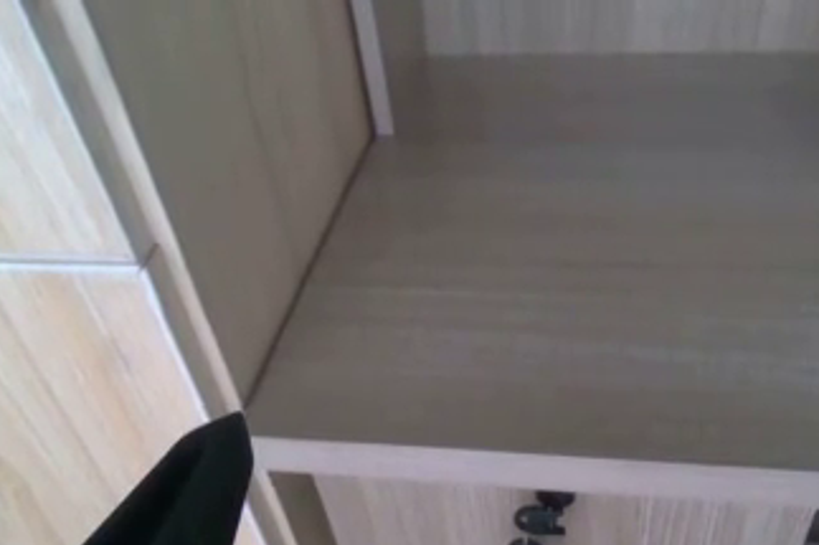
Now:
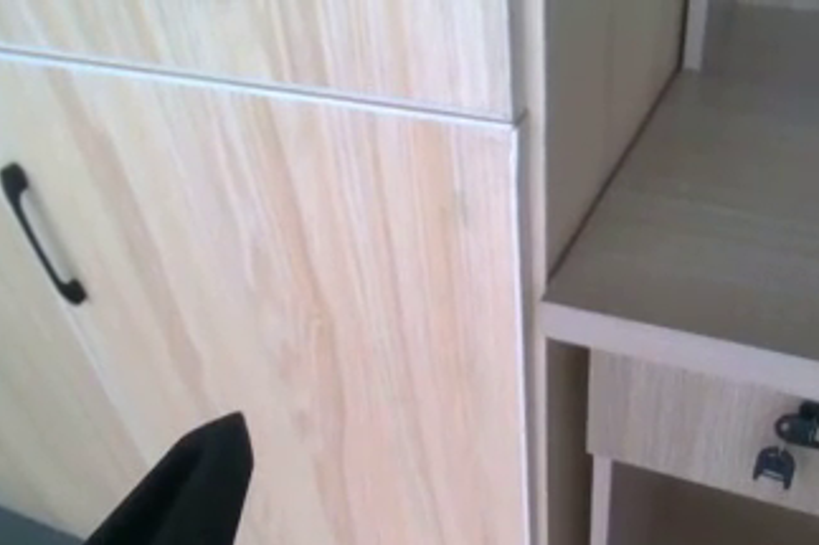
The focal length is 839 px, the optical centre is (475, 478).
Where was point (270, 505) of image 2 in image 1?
out of view
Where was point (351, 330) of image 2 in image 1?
[49, 489]
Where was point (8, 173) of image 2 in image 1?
out of view
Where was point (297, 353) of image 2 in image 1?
[0, 519]
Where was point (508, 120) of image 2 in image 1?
[132, 261]
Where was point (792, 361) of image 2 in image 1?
[510, 457]
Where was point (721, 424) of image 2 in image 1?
[467, 522]
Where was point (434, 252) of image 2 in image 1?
[107, 401]
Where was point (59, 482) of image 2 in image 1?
out of view
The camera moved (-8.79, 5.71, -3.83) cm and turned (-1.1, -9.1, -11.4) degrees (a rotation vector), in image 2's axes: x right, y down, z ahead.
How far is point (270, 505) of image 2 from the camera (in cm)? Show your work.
Same point in image 1: out of view, so can't triangulate
Estimated depth: about 82.5 cm
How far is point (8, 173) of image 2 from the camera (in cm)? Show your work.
Same point in image 1: out of view, so can't triangulate
Estimated depth: about 59.1 cm
